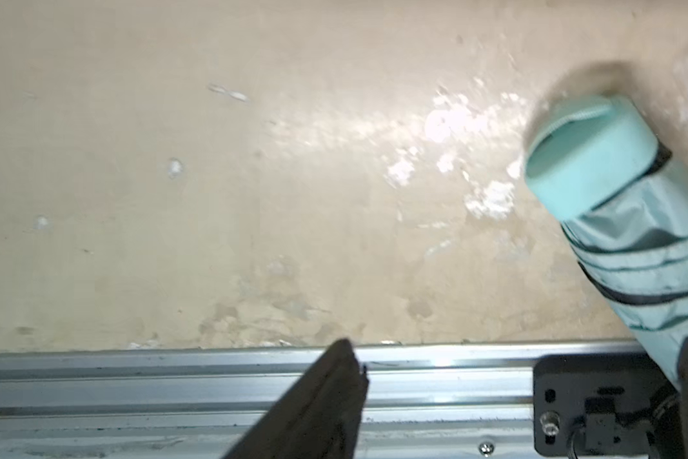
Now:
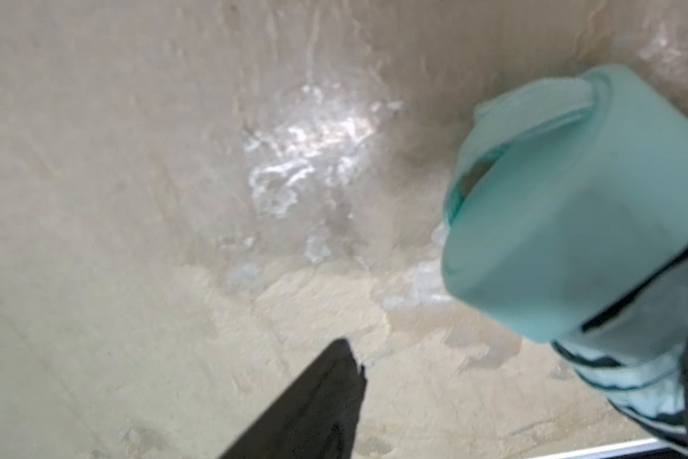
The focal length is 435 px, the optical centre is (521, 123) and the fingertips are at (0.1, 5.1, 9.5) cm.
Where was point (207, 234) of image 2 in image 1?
[393, 141]
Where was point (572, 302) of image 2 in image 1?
[589, 191]
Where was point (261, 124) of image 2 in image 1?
[447, 90]
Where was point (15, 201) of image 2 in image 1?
[306, 101]
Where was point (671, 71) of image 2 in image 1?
[641, 109]
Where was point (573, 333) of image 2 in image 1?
[579, 213]
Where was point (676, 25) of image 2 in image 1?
[646, 89]
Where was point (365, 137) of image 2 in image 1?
[495, 109]
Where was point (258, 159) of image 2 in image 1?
[438, 106]
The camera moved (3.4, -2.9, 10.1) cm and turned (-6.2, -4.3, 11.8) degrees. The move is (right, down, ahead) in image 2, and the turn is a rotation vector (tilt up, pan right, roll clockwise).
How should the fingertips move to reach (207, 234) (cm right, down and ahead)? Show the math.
Match in image 1: (393, 141)
Lens distortion: small
With the camera's turn undone = (393, 141) rotated by (6.2, 4.3, -11.8) degrees = (429, 116)
Disparity in x = 429 - 207 = 222 px
Pixels from centre = 429 - 521 = -92 px
Depth = (focal length × move right - pixels from centre × move ahead) / disparity = (435 × 3.4 - (-92) × 10.1) / 222 = (1479 - (-929.2)) / 222 = 2408.2 / 222 = 10.8 cm
Right of the camera ≈ -7.8 cm
Down from the camera ≈ 2.6 cm
From the fingertips = (right, down, depth) - fingertips = (-7.8, 2.6, 10.8) - (0.1, 5.1, 9.5) = (-7.9, -2.5, 1.3) cm
Would the fingertips close on that exact spot? no
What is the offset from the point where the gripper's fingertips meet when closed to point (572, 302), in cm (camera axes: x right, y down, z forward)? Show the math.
Match in image 1: (589, 191)
Lens distortion: small
With the camera's turn undone = (589, 191) rotated by (6.2, 4.3, -11.8) degrees = (630, 126)
Disparity in y = 126 - 302 = -176 px
Pixels from centre = 126 - 123 = 3 px
Depth = (focal length × move down - pixels from centre × move ahead) / disparity = (435 × (-2.9) - 3 × 10.1) / (-176) = (-1261.5 - 30.3) / (-176) = -1291.8 / (-176) = 7.3 cm
Right of the camera ≈ 0.9 cm
Down from the camera ≈ 2.8 cm
From the fingertips = (right, down, depth) - fingertips = (0.9, 2.8, 7.3) - (0.1, 5.1, 9.5) = (0.8, -2.3, -2.2) cm
Would the fingertips close on that exact spot? no
